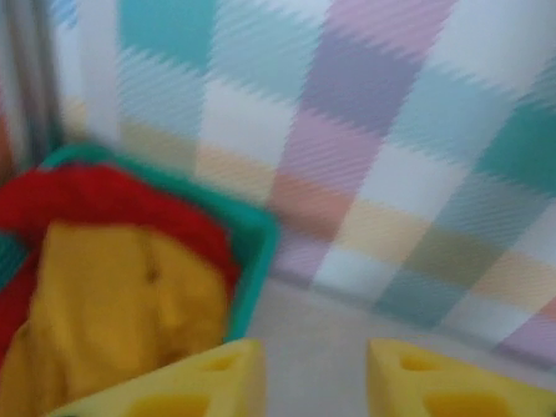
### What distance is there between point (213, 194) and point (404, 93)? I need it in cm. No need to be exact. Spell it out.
Twenty-five centimetres

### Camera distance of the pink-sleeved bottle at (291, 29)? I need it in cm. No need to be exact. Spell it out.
No pink-sleeved bottle in view

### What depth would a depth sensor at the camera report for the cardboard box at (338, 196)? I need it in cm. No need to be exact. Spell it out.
Cardboard box not visible

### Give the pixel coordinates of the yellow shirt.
(120, 315)

